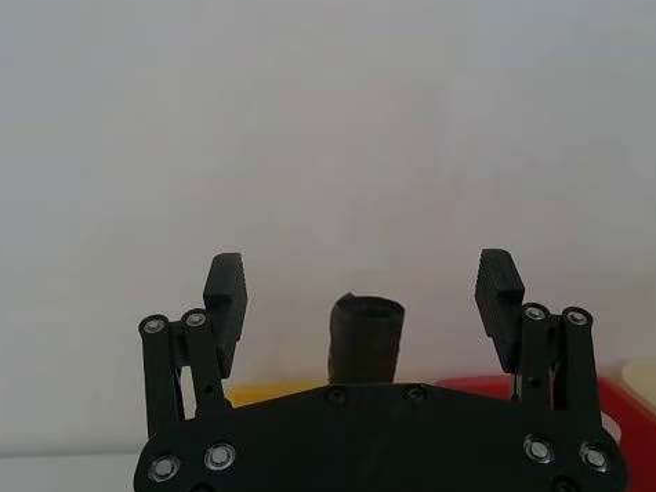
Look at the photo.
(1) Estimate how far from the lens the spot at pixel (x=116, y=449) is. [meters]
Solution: 0.504 meters
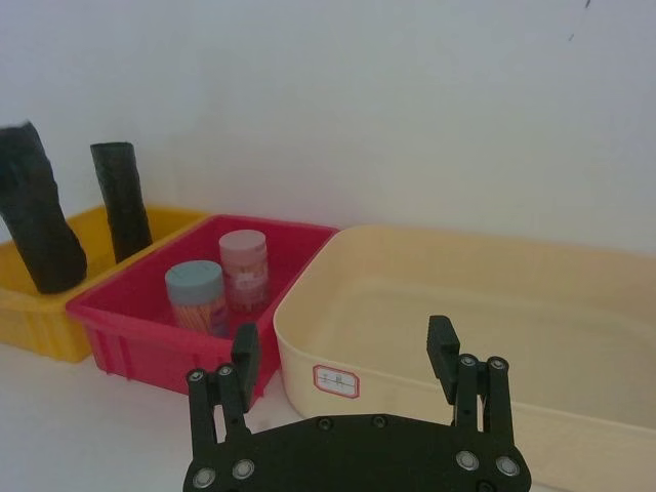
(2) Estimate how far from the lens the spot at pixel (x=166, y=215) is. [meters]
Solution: 0.547 meters
